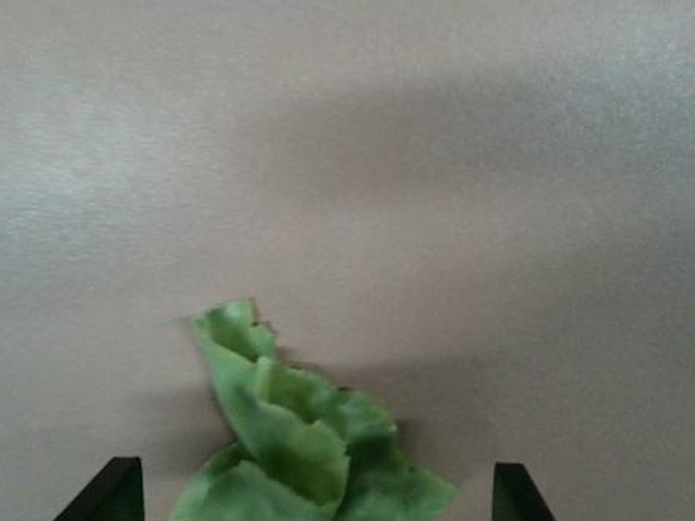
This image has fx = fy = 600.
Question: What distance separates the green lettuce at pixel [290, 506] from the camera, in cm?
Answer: Around 16.1 centimeters

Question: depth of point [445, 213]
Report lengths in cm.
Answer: Around 17.0 centimeters

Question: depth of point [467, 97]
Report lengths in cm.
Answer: Around 16.4 centimeters

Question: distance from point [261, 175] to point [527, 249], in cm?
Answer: Around 7.9 centimeters

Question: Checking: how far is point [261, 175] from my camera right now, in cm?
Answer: Around 16.6 centimeters

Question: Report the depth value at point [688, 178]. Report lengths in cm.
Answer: Around 17.0 centimeters

